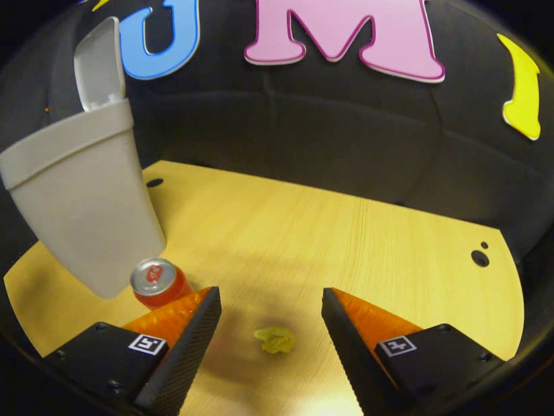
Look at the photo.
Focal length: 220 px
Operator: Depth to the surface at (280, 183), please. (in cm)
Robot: 52.9 centimetres
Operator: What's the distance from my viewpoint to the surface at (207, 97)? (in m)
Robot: 0.409 metres
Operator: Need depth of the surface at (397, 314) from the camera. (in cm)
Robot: 23.4 centimetres
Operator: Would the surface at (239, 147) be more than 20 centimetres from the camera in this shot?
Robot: yes
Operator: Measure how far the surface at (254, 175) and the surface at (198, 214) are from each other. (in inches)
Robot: 7.9 inches
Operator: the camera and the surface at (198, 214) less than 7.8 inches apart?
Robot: no
